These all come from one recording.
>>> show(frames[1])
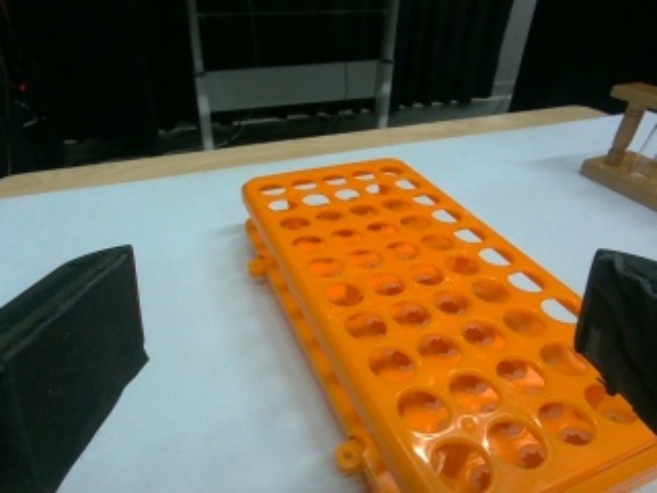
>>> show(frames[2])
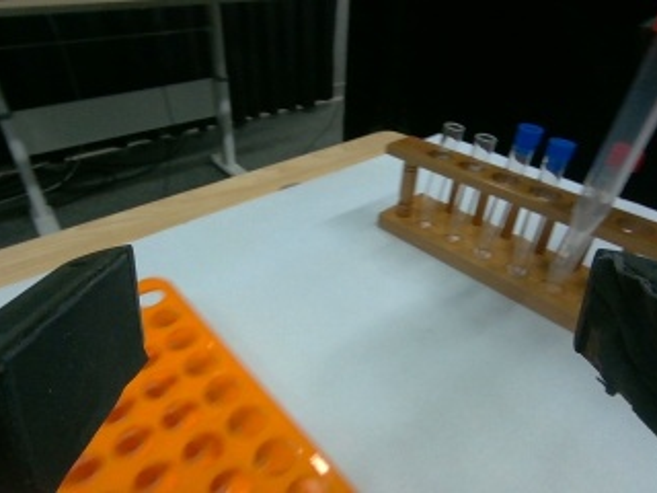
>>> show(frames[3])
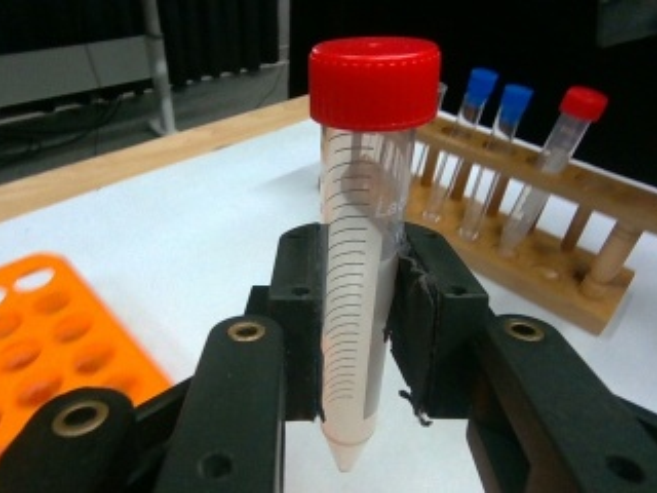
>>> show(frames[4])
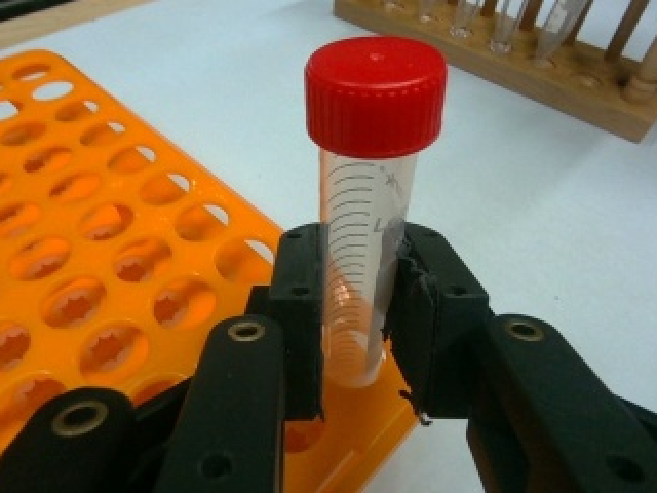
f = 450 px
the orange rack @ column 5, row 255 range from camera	0.13 meters
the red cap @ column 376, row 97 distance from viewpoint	0.06 meters
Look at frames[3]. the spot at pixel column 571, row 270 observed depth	0.31 meters
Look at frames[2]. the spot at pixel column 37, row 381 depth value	0.06 meters
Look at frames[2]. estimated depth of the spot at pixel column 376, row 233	0.43 meters
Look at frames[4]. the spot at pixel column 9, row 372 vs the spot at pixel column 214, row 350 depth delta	0.05 meters
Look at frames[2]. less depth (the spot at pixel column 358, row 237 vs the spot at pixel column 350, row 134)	the spot at pixel column 358, row 237
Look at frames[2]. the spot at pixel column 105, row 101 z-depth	1.53 meters
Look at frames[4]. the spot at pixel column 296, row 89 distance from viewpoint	0.29 meters
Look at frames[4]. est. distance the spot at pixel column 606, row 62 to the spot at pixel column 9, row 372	0.36 meters
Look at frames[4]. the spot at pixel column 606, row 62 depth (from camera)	0.30 meters
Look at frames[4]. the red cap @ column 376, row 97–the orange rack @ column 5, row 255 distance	0.13 meters
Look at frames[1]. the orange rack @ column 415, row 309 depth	0.21 meters
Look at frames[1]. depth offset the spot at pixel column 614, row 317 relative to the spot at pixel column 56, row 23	-1.46 meters
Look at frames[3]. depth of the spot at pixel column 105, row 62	1.54 meters
